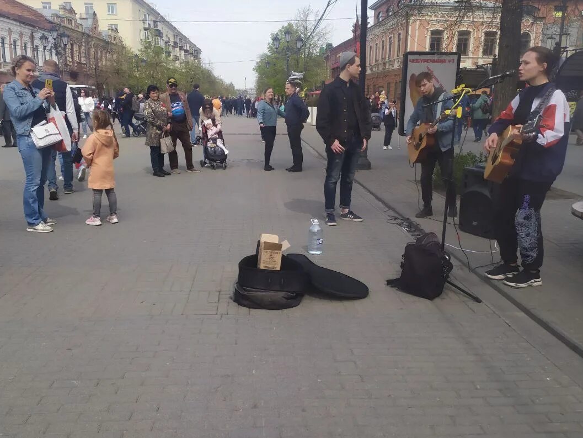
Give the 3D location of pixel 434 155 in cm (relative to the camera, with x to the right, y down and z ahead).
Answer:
(197, -88, 717)

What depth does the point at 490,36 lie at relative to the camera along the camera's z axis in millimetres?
12847

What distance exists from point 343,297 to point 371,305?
252 mm

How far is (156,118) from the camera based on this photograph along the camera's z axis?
10874 millimetres

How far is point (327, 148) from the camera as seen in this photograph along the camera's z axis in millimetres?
6990

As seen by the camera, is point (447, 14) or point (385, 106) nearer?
point (447, 14)

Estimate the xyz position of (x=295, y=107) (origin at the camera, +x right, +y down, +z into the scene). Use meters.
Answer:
(0.09, -2.57, 11.92)

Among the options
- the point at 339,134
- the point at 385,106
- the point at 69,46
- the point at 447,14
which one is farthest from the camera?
the point at 69,46

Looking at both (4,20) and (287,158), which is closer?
(287,158)

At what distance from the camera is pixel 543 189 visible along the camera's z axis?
455cm

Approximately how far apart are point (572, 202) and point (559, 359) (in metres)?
5.55

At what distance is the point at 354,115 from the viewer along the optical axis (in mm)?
6808

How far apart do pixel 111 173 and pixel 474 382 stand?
5523 mm

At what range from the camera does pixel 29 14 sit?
57.7m

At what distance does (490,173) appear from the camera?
15.3ft

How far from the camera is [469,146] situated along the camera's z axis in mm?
18954

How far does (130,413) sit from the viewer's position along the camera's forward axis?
294 cm

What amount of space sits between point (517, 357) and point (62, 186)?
8.85m

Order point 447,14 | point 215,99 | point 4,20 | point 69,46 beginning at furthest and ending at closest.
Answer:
point 69,46 > point 4,20 > point 215,99 > point 447,14

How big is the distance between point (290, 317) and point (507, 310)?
1837mm

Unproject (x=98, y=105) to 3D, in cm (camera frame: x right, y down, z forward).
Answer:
(-1196, -701, 3194)

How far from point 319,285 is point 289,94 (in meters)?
7.99

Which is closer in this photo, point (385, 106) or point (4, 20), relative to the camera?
point (385, 106)
